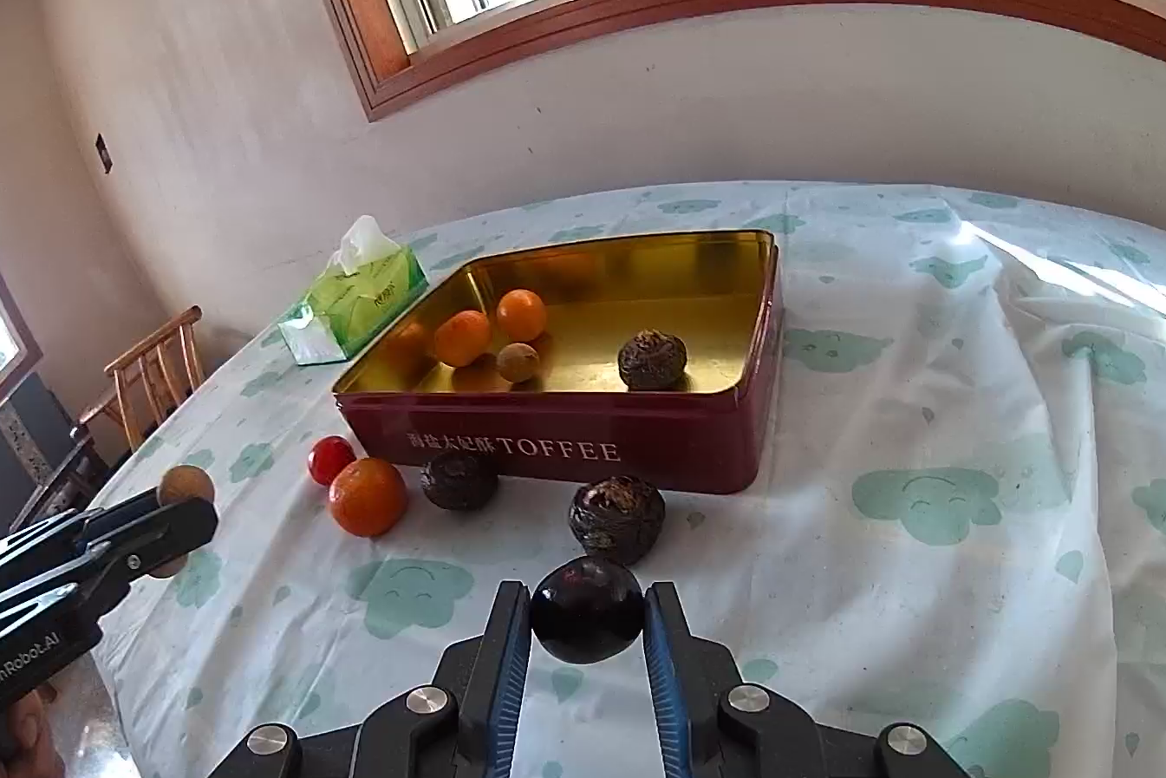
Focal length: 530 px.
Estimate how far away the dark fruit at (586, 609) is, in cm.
12.0
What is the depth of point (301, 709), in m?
0.19
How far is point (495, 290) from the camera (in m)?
0.41
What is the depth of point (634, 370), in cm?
27.7
